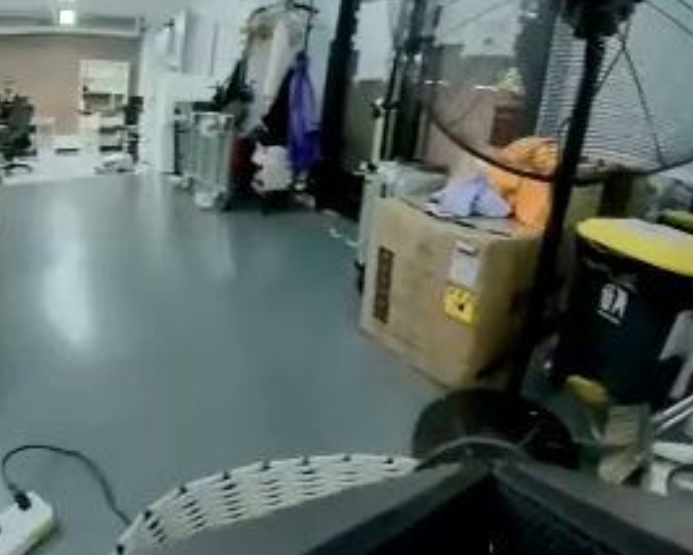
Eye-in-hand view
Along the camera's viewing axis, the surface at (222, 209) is 3.05 m out.
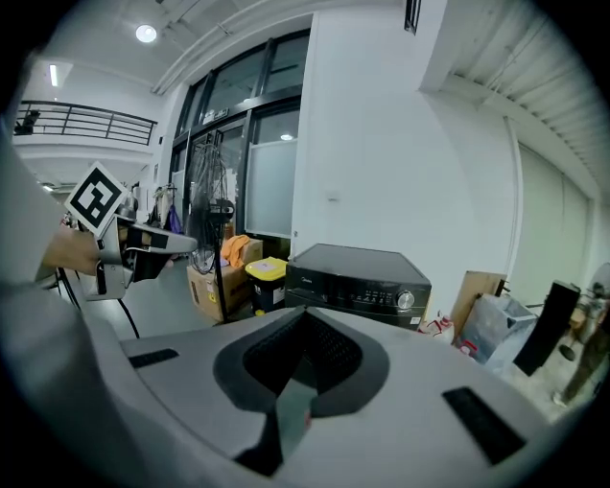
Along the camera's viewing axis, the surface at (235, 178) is 1.95 m out.
